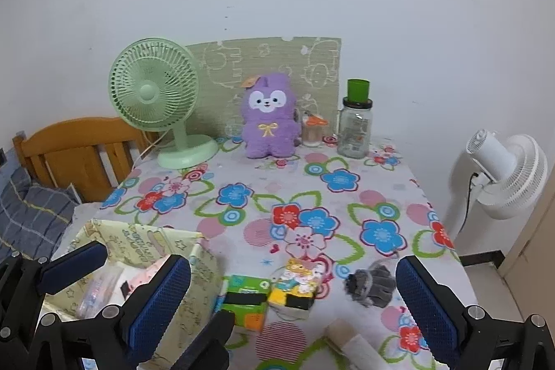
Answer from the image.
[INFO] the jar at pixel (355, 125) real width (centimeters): 7.7
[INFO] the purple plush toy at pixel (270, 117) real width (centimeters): 13.1
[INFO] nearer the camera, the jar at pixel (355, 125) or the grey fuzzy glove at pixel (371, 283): grey fuzzy glove
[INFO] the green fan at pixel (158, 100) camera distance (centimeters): 46.3
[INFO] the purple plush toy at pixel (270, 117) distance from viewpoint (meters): 0.597
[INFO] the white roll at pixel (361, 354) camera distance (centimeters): 22.8
